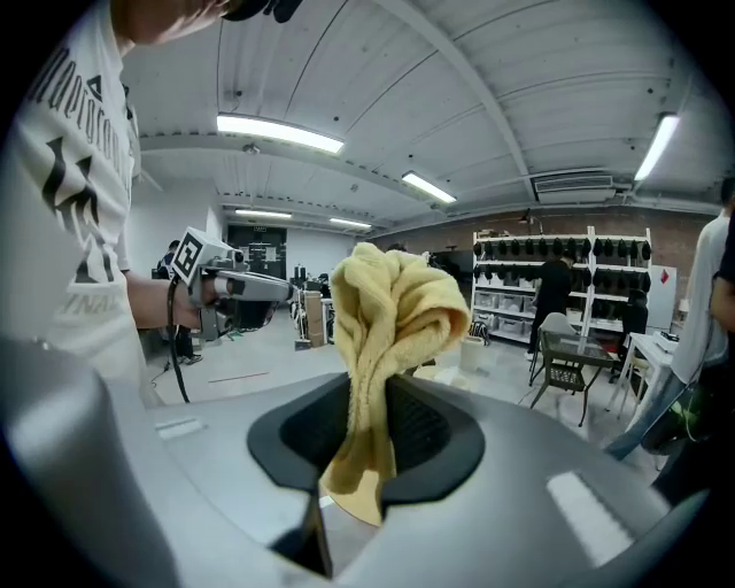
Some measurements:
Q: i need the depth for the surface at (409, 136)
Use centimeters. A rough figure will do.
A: About 173 centimeters.
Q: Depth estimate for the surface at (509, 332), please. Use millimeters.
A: About 2596 millimeters.
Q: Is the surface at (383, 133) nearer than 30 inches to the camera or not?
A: No.
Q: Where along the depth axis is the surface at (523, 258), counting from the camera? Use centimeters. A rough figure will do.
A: About 239 centimeters.
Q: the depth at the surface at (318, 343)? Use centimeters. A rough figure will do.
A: About 276 centimeters.
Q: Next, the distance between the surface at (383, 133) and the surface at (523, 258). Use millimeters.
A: About 2922 millimeters.
